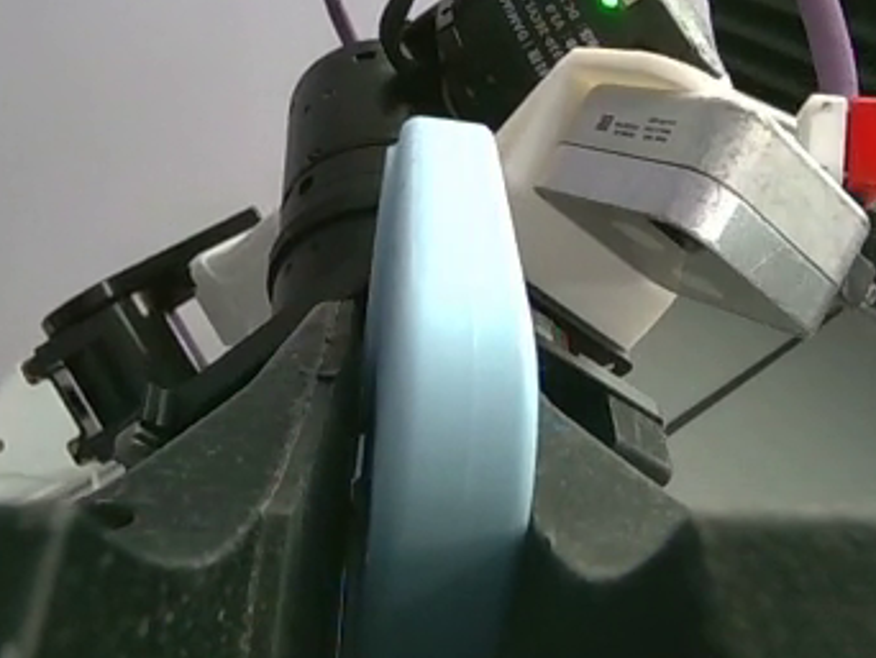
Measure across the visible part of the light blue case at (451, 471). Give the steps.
Actual size ≈ 1.4 cm
Endpoints: (363, 465), (534, 477)
Apparent size = √((534 - 363)² + (477 - 465)²) = 171 px
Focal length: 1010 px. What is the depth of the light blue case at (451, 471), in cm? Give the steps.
Distance from the camera = focal length · actual size / apparent size = 1010 · 1.4 / 171 = 8.3 cm
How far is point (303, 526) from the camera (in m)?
0.073
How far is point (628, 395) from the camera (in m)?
0.203
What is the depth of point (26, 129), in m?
0.718
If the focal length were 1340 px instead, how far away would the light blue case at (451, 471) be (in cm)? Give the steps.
Distance from the camera = focal length · actual size / apparent size = 1340 · 1.4 / 171 = 11.0 cm
